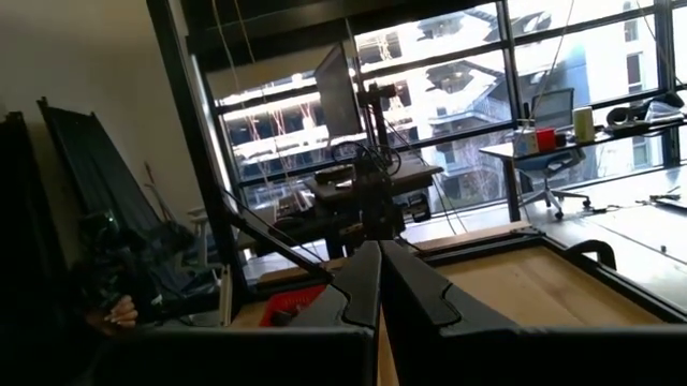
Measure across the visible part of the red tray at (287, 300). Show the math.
Real size ≈ 12.8 cm
Edge pixels: (263, 315), (320, 285)
Size in the image = √((320 - 263)² + (315 - 285)²) = 64 px
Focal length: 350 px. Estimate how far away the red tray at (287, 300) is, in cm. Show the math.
Depth = focal length × real size / size in the image = 350 × 12.8 / 64 = 70.0 cm
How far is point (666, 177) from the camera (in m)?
3.41
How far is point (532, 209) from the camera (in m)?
3.53
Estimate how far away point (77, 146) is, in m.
2.41
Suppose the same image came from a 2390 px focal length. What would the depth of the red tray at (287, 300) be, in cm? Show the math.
Depth = focal length × real size / size in the image = 2390 × 12.8 / 64 = 478.0 cm
